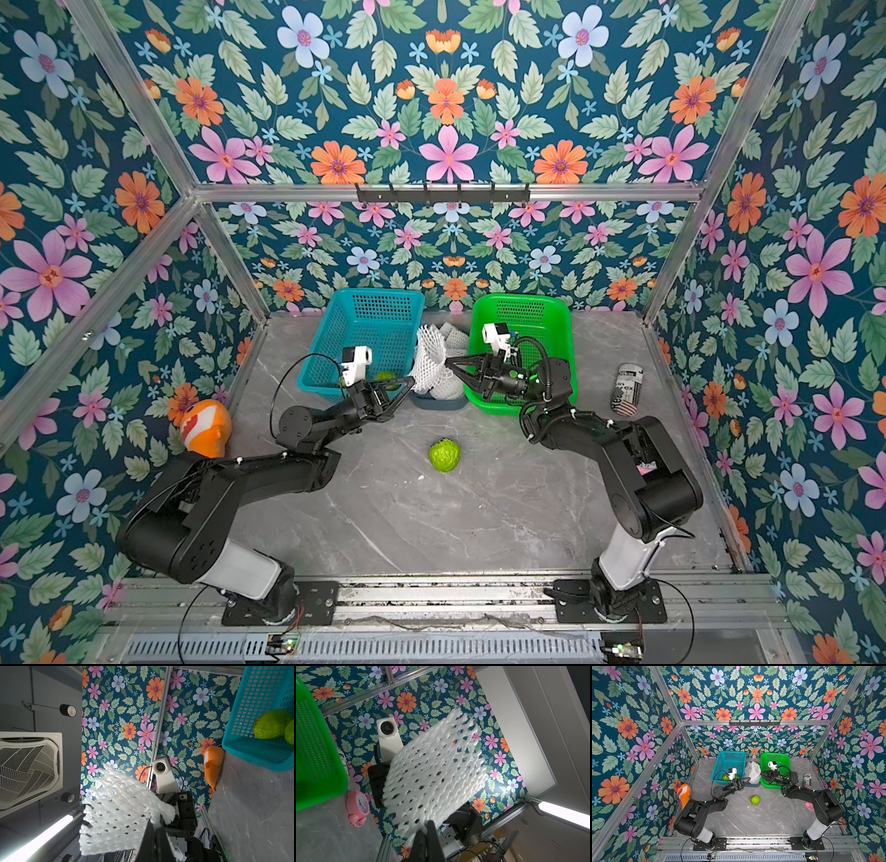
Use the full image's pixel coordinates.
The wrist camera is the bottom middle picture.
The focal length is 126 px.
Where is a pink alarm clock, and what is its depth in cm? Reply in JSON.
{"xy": [358, 806], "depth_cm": 52.5}
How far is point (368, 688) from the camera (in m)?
0.68
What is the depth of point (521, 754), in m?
0.91
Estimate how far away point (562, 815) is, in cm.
65.2
